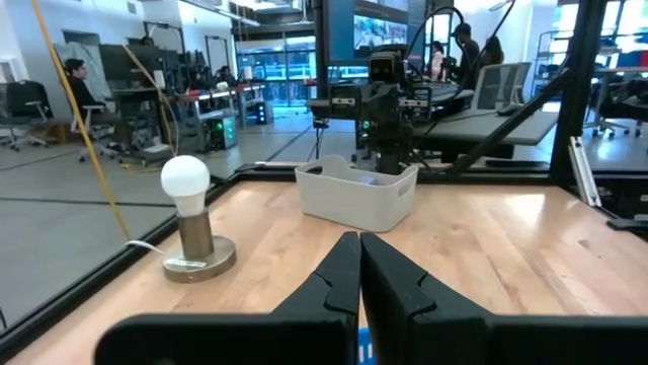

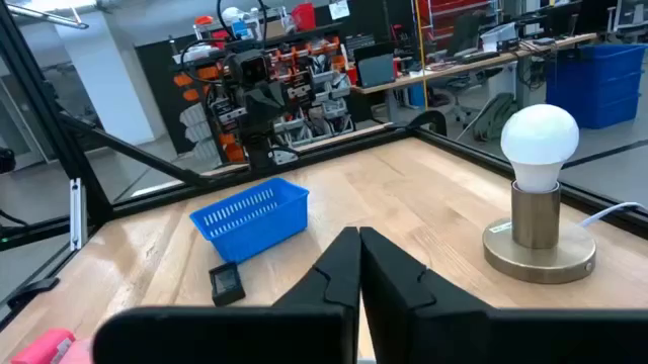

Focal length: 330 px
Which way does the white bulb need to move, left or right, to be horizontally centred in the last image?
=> left
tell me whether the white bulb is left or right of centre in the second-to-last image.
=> left
